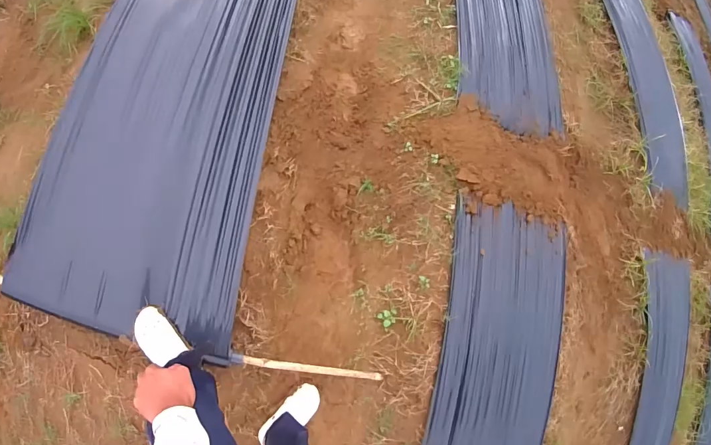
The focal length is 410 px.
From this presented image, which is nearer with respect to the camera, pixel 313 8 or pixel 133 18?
pixel 133 18

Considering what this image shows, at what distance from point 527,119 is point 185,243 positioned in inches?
54.21

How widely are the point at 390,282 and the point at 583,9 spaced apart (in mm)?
2197

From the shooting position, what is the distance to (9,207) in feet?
3.25

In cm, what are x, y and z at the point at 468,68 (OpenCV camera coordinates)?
(47.8, -61.4, 154.1)

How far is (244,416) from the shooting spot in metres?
1.21

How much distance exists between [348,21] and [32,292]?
156.6cm

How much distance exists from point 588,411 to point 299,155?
1868mm

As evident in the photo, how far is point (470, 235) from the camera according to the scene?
1415 millimetres

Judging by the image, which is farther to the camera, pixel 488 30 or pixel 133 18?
pixel 488 30

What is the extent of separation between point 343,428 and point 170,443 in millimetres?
1027

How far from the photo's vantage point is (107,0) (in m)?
1.24

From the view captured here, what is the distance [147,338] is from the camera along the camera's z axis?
0.97m

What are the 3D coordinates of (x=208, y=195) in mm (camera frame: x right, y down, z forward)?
(-435, -80, 1160)

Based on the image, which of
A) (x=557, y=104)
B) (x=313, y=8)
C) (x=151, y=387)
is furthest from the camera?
(x=557, y=104)

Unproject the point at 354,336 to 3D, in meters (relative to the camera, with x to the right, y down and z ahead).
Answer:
(0.002, 0.392, 1.378)

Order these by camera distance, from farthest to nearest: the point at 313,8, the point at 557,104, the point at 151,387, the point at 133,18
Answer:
the point at 557,104, the point at 313,8, the point at 133,18, the point at 151,387

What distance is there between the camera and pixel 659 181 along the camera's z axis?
1861mm

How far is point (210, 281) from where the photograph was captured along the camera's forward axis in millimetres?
1123

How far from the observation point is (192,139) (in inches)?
45.57

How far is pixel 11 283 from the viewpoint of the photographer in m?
0.83

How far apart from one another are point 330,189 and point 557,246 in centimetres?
96.2
